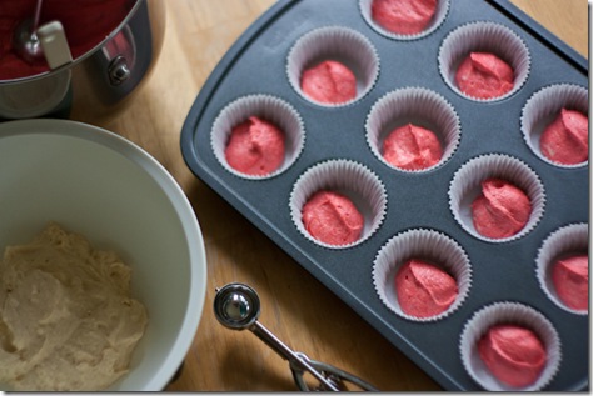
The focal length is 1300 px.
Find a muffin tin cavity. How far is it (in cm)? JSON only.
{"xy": [425, 252], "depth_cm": 94.9}
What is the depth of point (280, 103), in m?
0.985
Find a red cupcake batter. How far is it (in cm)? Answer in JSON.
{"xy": [513, 354], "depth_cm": 90.8}
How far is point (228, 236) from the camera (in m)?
0.971
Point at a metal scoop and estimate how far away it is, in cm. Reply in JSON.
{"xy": [247, 315], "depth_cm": 89.5}
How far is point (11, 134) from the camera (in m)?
0.900
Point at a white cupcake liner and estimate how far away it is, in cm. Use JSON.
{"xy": [516, 319], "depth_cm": 91.7}
